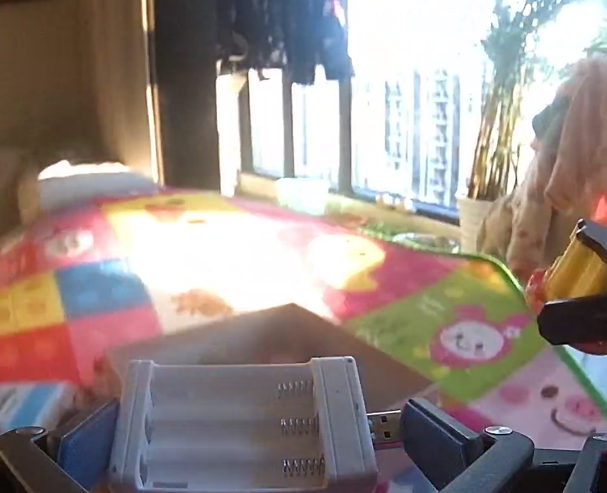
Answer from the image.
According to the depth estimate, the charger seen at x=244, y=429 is 0.12 meters from the camera.
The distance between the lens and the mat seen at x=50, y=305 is 0.47 meters.
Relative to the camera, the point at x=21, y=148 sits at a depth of 1.27 meters.
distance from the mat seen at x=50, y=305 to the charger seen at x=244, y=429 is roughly 0.43 meters
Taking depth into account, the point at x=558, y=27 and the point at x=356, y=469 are 2.14 meters apart.
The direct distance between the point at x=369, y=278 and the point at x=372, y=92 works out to 2.64 meters.
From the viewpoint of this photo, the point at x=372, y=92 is 3.05 meters away.
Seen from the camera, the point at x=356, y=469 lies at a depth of 0.11 meters.
